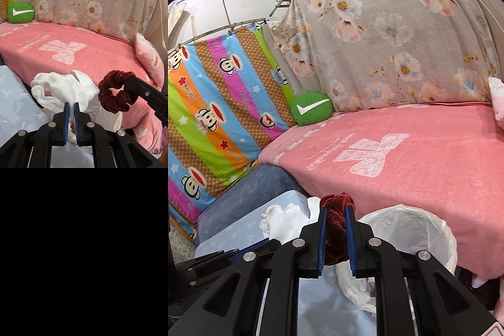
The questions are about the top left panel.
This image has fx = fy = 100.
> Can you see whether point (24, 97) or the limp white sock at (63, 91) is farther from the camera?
point (24, 97)
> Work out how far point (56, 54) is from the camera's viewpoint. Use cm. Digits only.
46.3
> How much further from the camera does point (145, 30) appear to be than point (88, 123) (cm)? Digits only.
59.8
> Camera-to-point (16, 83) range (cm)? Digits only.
34.1
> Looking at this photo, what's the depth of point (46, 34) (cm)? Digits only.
64.2
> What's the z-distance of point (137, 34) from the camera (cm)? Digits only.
70.9
